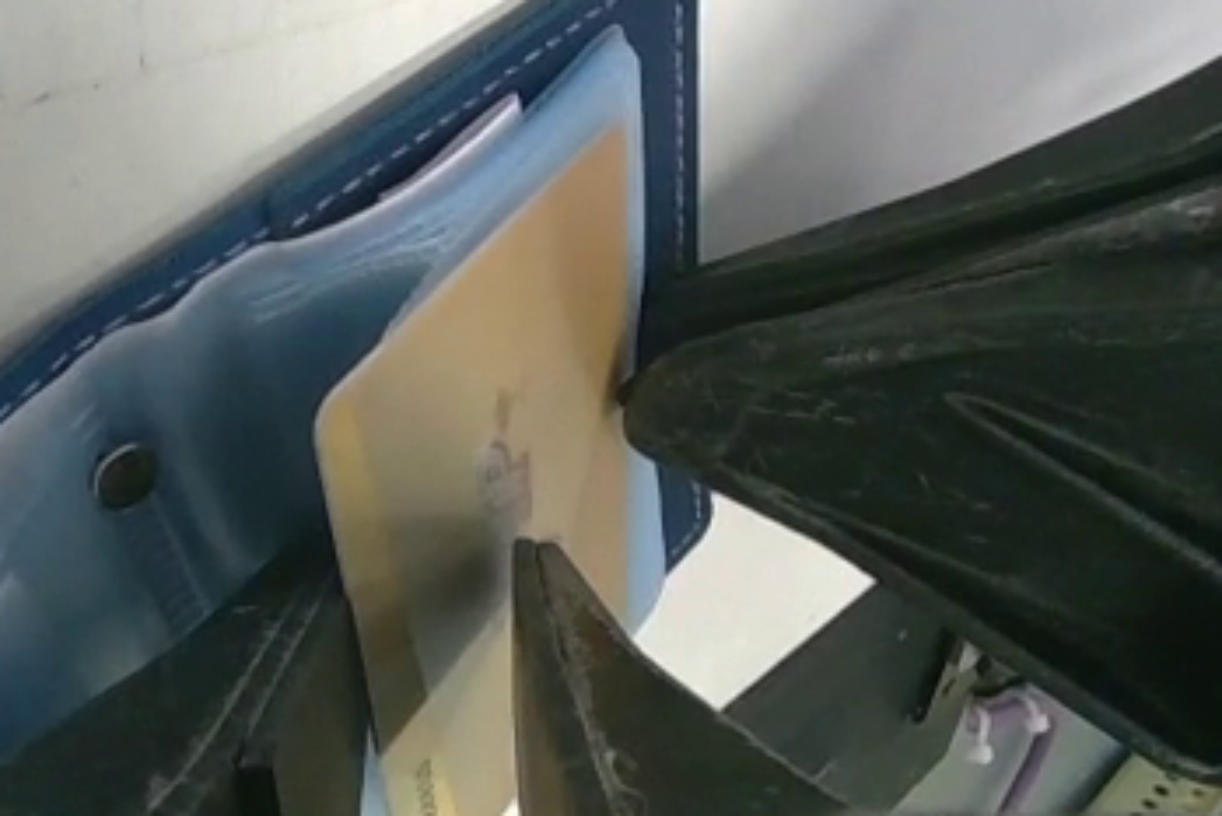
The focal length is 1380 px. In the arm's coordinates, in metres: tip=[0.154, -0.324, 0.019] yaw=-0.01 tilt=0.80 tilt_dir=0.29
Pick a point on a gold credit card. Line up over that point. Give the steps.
Gold credit card: pixel (470, 436)
Spot straight below the gripper: (431, 554)
Gap right in the picture ≈ 0.006 m
Gap up in the picture ≈ 0.014 m
Picture right, in the arm's axes = (cos(yaw), sin(yaw)) = (cos(-0.01), sin(-0.01)) = (1.000, -0.010)
Picture up, in the arm's axes = (-sin(yaw), cos(yaw)) = (0.010, 1.000)
Move = gap right × picture right + gap up × picture up = 0.006 × (1.000, -0.010) + 0.014 × (0.010, 1.000) = (0.006, 0.014) m
New position = tip + move = (0.154, -0.324) + (0.006, 0.014) = (0.160, -0.310) m
Distance to move = √(0.006² + 0.014²) = 0.015 m
Lined up before the move (within 0.02 m)? 0.015 < 0.02, so yes
